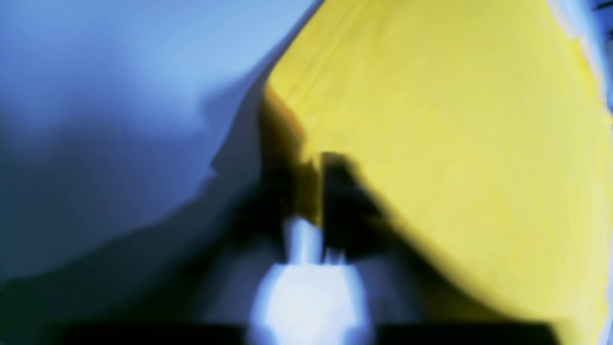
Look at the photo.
Prompt: Let me know the depth of the spot at pixel 31,21.
[A] 7.5cm
[B] 1.6cm
[C] 3.4cm
[D] 0.7cm
Response: A

Prompt: Let me know the depth of the spot at pixel 278,16.
[A] 20.0cm
[B] 58.6cm
[C] 34.3cm
[D] 11.7cm
Response: D

Prompt: At what distance from the camera does the spot at pixel 204,111 appear?
[A] 9.8cm
[B] 4.8cm
[C] 19.7cm
Response: A

